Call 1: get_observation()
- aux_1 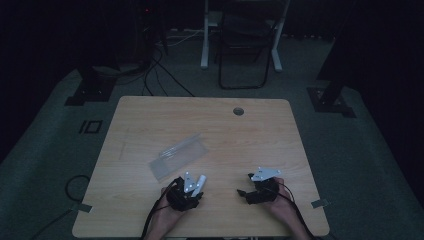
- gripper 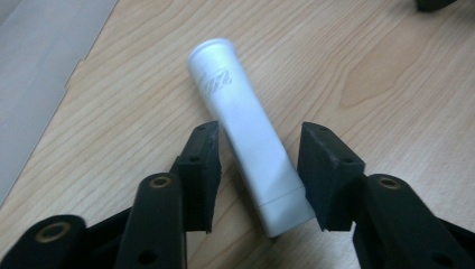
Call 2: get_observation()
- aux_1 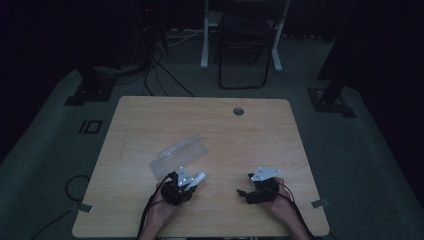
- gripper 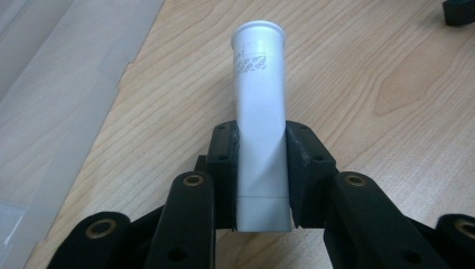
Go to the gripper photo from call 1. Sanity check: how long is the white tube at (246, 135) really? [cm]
It's about 7.8 centimeters long.
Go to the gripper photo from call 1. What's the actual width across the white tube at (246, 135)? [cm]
I'd say 1.6 centimeters.
